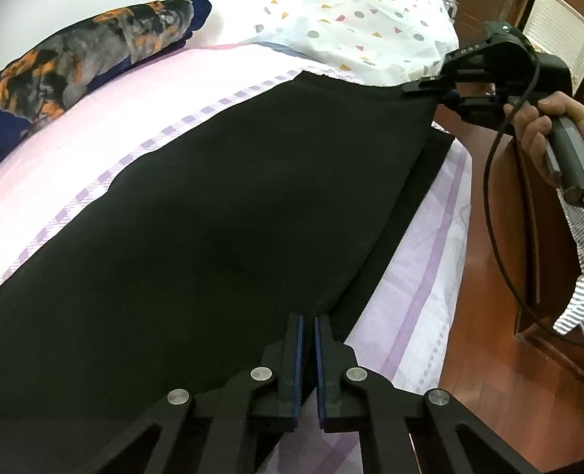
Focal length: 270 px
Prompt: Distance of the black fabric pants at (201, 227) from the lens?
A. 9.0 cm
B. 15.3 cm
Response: B.

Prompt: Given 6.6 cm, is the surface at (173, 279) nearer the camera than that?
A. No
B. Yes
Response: A.

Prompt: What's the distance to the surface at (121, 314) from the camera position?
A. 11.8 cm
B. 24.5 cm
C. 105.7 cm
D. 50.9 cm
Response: A.

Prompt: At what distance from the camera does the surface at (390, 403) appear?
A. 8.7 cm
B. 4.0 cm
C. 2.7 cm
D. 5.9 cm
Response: D.

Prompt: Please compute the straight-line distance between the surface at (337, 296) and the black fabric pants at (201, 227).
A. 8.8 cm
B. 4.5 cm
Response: A.

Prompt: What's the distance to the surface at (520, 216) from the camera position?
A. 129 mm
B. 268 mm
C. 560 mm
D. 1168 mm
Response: D.

